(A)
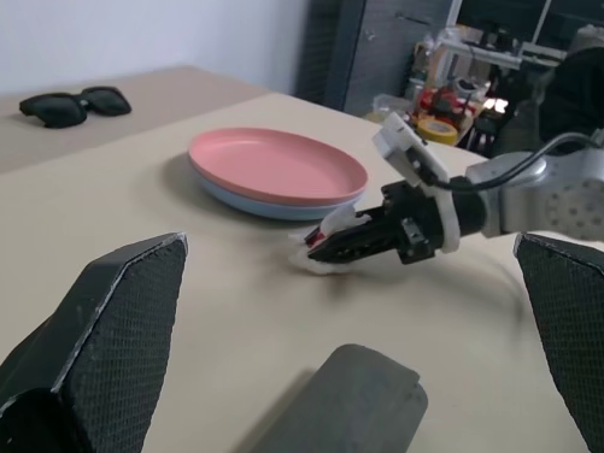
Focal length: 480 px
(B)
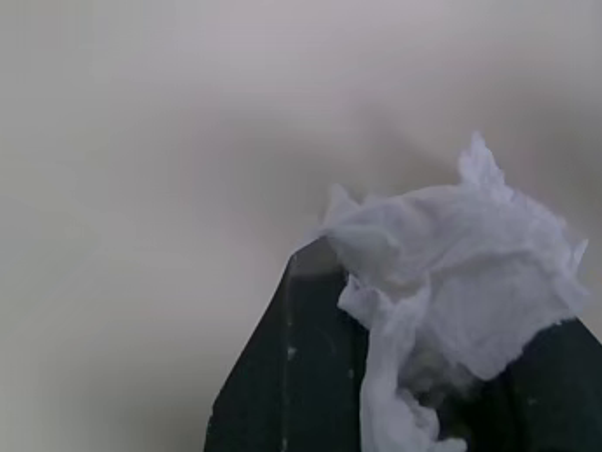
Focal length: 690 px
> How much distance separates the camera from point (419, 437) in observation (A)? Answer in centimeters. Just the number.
26.9
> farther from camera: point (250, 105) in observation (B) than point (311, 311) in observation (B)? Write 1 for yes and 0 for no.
1
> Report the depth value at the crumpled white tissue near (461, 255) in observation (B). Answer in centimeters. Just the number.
6.8
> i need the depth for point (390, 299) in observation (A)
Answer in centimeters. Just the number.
37.9
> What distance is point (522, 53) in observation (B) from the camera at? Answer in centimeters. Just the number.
15.0
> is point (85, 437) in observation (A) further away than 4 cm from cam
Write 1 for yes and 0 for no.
1
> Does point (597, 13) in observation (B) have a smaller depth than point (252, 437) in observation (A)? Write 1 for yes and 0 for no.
1
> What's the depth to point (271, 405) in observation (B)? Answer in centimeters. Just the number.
6.1
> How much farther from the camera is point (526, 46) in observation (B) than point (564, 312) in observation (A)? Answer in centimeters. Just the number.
6.7
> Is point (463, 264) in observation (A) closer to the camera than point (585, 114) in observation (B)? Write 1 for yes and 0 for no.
0
